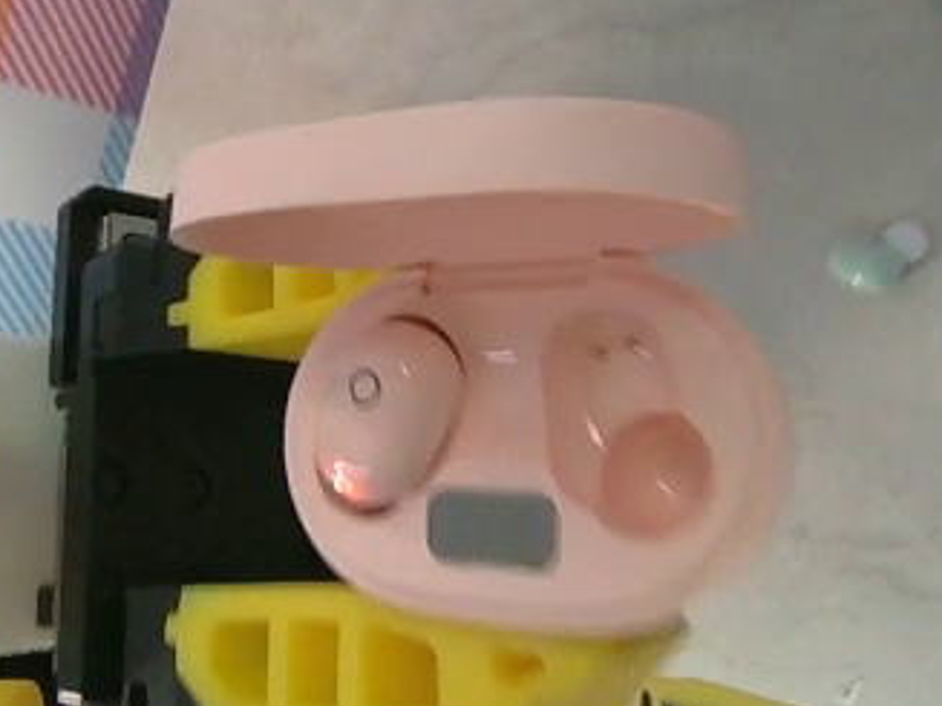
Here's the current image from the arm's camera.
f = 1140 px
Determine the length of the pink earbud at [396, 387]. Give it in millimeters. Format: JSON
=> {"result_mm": 23}
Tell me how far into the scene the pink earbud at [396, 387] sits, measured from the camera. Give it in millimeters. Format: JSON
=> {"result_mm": 128}
